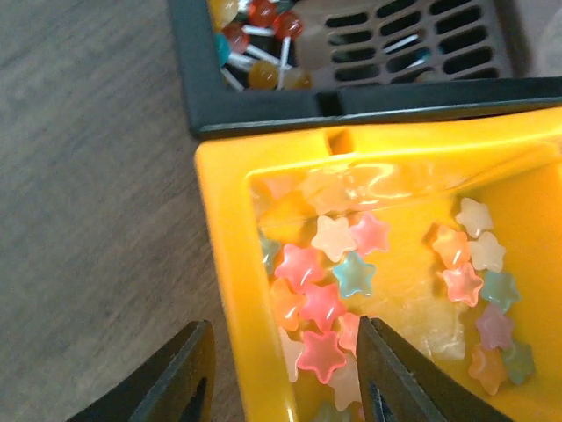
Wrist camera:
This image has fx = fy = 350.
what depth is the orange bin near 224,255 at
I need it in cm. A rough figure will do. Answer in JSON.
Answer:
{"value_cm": 8}
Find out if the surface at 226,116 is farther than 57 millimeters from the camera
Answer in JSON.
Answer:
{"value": true}
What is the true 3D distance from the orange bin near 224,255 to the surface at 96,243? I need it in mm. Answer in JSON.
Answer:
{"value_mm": 88}
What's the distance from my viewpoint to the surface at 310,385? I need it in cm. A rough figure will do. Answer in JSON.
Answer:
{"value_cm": 14}
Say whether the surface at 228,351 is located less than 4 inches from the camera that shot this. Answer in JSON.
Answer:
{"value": false}
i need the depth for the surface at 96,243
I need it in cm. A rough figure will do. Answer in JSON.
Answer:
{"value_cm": 14}
